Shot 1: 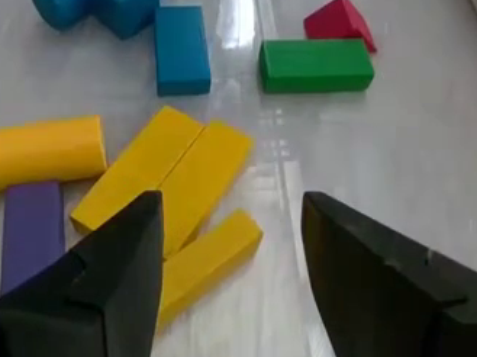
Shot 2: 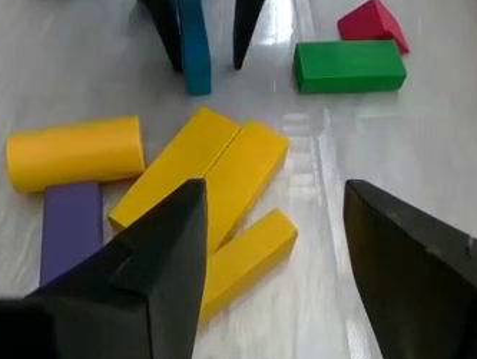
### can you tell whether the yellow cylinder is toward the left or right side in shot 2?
Left

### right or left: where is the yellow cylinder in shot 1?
Left

